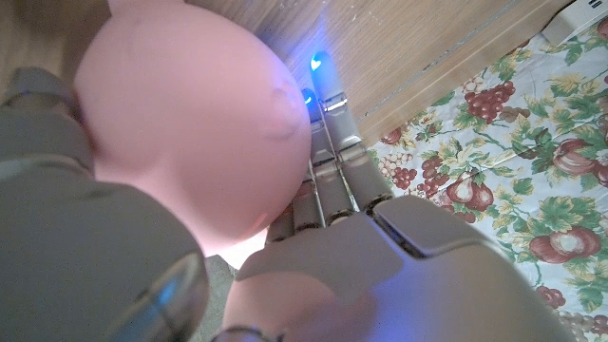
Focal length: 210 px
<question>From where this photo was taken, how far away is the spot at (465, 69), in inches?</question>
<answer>13.8 inches</answer>
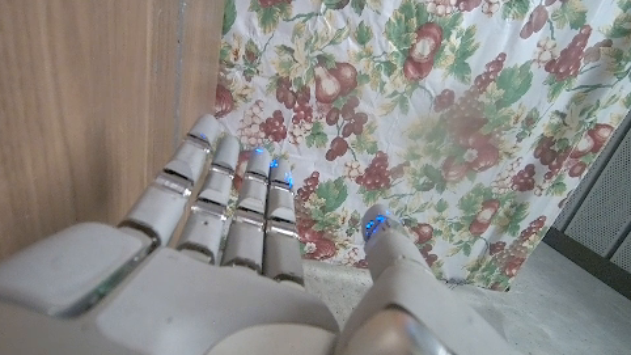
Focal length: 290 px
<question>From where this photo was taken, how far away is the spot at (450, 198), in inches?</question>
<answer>29.2 inches</answer>
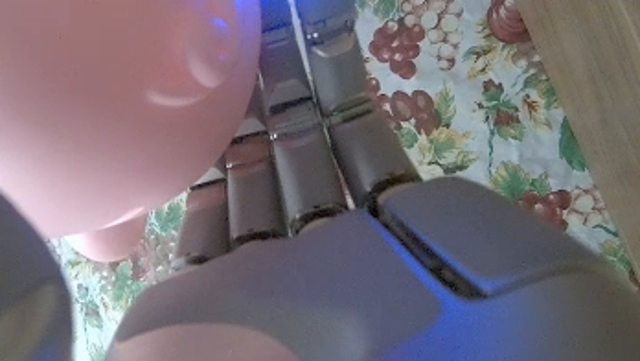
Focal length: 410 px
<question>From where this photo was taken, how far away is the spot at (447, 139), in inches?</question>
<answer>20.0 inches</answer>
